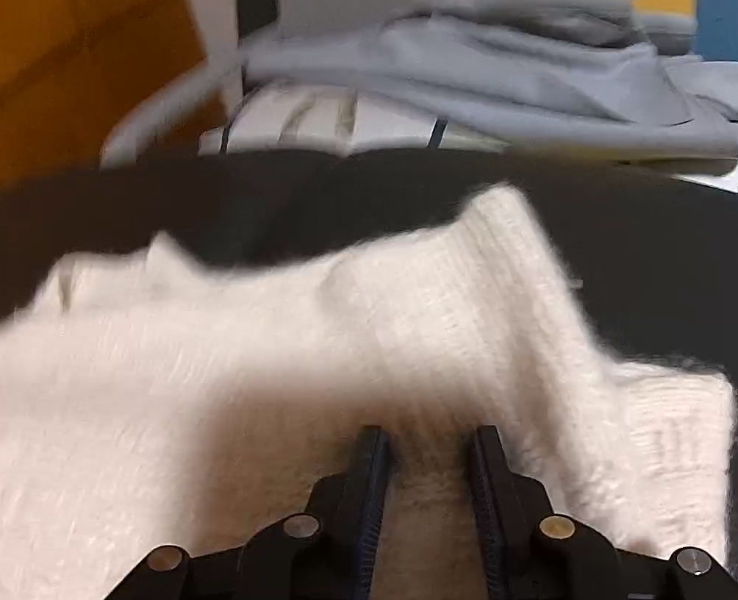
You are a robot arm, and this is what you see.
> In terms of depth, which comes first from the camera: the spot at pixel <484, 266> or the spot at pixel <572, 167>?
spot at pixel <484, 266>
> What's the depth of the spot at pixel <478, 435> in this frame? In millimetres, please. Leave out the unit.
101
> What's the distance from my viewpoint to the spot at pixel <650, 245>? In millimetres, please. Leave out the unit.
190
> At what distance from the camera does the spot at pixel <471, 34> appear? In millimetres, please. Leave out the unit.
530
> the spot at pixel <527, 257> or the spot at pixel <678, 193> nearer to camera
spot at pixel <527, 257>
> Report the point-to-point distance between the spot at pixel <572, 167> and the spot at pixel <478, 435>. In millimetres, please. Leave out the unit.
206
